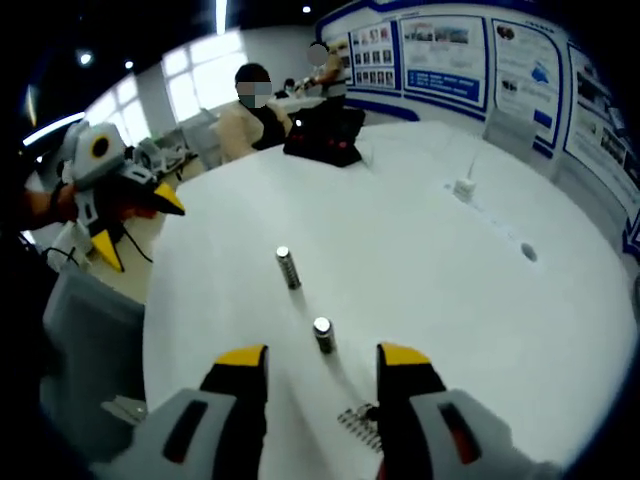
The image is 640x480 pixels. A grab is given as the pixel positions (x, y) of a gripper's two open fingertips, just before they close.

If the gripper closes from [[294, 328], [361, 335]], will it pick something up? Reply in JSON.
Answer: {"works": true}

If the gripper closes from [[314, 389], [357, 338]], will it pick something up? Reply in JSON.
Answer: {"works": false, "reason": "slips"}

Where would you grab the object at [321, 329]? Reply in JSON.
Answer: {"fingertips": [[305, 344], [346, 332]]}

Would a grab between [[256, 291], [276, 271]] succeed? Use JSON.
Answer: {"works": false, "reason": "finger_hits_object"}

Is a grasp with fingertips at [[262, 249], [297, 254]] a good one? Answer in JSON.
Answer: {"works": false, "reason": "misses"}

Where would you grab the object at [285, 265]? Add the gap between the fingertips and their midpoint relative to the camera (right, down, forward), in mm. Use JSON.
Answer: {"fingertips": [[278, 281], [299, 261]], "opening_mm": 32, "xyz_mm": [-36, 25, 224]}

